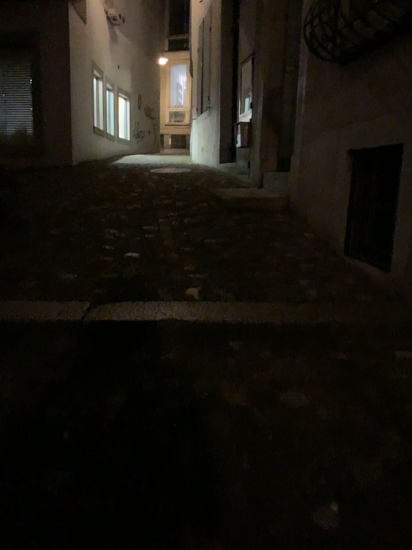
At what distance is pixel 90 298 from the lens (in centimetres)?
239

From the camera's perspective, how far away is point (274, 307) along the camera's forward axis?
2365 mm

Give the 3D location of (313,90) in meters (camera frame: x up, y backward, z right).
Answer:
(1.47, -3.75, 0.89)

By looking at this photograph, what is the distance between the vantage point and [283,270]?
2938mm

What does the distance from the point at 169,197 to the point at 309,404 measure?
342 centimetres

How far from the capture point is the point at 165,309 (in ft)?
7.43

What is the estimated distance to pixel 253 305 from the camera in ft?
7.75

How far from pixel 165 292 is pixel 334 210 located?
5.23 ft

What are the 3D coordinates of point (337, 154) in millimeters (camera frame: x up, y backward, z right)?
(841, -3346, 971)

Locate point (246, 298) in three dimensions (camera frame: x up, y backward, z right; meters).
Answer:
(-0.16, -2.49, 0.23)

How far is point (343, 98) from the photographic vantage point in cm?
322

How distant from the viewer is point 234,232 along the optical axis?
12.2ft

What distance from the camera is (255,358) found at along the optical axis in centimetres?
205

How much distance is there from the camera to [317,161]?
371 cm

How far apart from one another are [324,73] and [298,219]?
1.24 metres
